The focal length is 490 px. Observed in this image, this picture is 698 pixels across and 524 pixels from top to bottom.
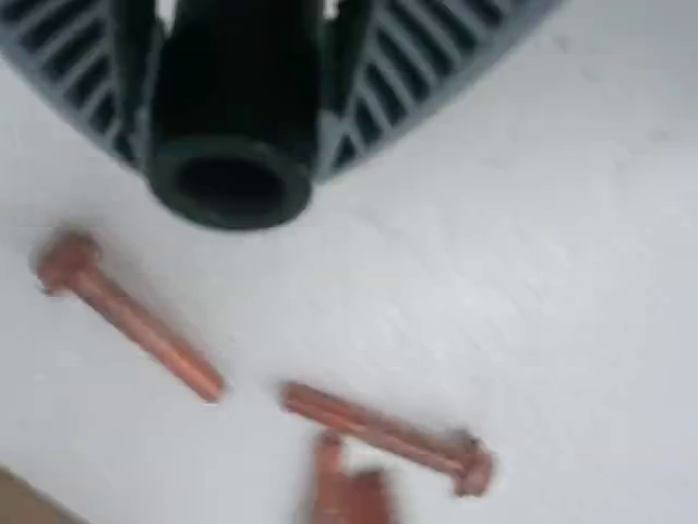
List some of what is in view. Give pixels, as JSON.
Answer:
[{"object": "black sleeve", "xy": [231, 132]}]

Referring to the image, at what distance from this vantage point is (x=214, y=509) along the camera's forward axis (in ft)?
0.658

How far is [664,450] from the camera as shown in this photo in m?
0.193

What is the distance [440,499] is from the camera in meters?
0.195
